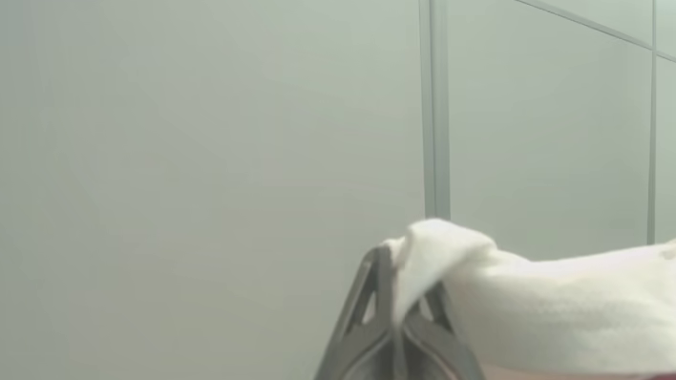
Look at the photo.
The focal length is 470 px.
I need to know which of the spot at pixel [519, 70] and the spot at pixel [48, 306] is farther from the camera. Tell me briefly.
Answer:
The spot at pixel [519, 70] lies farther out.
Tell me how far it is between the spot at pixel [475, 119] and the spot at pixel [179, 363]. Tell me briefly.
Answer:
Estimated: 63.3 cm.
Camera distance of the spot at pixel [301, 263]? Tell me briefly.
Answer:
The depth is 75.5 cm.
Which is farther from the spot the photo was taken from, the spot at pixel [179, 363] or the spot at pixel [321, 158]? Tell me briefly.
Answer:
That's the spot at pixel [321, 158].
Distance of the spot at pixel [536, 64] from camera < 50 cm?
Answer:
Nope.
